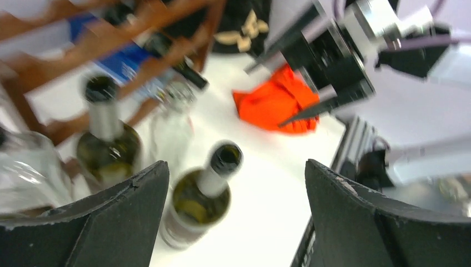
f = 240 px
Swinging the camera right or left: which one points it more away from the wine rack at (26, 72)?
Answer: Right.
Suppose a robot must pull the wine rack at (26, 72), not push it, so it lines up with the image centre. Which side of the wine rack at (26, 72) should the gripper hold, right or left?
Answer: Right.
